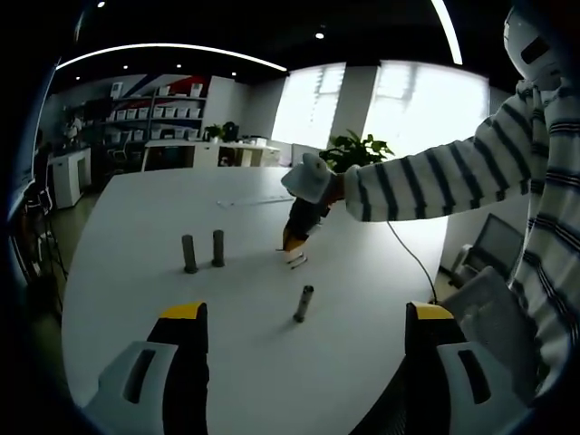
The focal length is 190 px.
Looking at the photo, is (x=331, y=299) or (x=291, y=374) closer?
(x=291, y=374)

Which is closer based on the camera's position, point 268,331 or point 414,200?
point 268,331

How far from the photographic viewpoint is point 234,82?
4.207m

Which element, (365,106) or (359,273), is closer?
(359,273)

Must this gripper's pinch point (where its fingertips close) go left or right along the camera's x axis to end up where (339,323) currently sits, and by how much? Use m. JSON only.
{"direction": "right", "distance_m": 0.051}

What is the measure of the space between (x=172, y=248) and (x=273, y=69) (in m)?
5.164

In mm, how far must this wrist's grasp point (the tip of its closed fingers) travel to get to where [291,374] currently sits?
130

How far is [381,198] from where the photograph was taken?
1.017 ft

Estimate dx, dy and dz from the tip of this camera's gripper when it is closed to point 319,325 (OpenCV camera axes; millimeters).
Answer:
(20, 90, 132)

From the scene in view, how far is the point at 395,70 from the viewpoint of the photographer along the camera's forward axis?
76.77 inches

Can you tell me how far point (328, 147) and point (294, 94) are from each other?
1.737 metres

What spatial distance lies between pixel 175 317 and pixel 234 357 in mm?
148

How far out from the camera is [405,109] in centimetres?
205.2

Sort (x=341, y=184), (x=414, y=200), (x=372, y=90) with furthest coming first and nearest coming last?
1. (x=372, y=90)
2. (x=341, y=184)
3. (x=414, y=200)

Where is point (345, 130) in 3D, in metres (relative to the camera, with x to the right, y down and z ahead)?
(0.679, -1.465, 2.767)

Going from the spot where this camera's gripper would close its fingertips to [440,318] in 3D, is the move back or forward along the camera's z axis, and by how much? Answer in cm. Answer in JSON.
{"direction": "back", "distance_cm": 4.1}

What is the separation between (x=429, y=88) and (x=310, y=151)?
6.442 feet

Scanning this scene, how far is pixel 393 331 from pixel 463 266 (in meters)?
1.444

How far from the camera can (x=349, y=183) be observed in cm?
33.3

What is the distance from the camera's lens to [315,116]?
3.289 meters

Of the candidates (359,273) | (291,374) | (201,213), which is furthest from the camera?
(201,213)

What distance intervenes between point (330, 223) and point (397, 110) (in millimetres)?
2533

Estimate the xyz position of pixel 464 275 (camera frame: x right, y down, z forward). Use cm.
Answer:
(123.1, 40.3, 104.4)

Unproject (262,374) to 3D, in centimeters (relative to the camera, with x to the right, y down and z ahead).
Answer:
(-4.6, 17.2, 16.3)

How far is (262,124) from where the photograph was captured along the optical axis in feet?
14.587

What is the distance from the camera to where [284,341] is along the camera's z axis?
0.214m

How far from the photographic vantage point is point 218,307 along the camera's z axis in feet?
0.774
